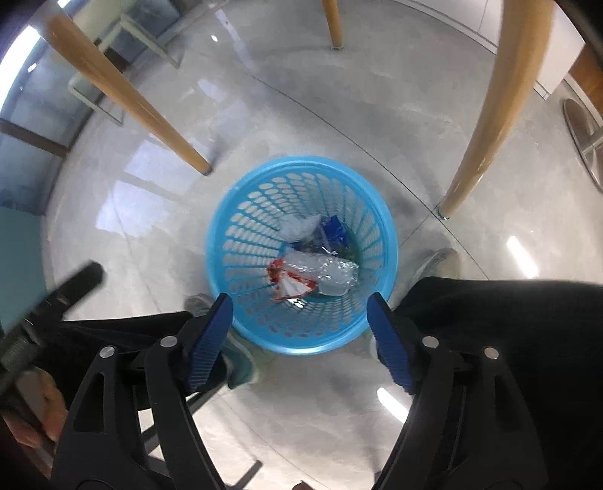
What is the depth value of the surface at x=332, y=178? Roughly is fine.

It's 32 centimeters away.

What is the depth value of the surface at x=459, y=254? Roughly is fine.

It's 43 centimeters away.

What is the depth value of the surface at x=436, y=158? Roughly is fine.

It's 50 centimeters away.

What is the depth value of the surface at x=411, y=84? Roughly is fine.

It's 54 centimeters away.

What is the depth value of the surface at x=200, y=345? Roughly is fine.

It's 7 centimeters away.

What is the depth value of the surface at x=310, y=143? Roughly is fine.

It's 59 centimeters away.

